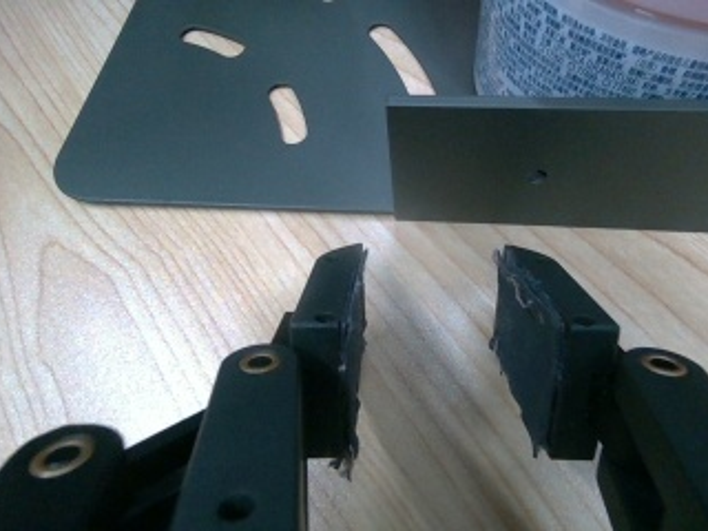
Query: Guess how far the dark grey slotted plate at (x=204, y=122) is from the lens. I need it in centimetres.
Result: 14.9 centimetres or so.
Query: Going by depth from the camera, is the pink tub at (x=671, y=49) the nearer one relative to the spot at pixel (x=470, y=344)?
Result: Yes
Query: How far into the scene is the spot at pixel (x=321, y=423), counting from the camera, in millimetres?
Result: 75 millimetres or so.
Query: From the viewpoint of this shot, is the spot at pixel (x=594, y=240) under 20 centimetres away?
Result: Yes
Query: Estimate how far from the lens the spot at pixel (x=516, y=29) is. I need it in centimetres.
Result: Looks like 10.4 centimetres.
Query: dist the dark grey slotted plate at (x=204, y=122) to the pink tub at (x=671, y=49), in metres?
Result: Somewhere around 0.122 metres.
